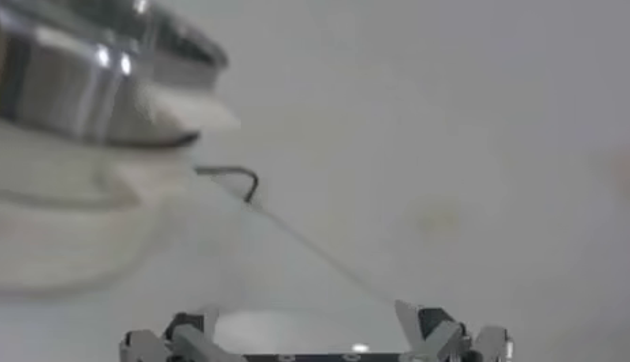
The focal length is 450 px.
What is the distance between the spot at (494, 263) and the spot at (426, 139), measured point to point, in cm? Leave out the unit.
Answer: 19.5
How far off is the spot at (8, 91) from whoever took this picture, in cm? Leave out the unit.
Answer: 25.6
I'd like the distance from the camera to the spot at (494, 263). In cm, please. Leave out the unit.
Answer: 62.6
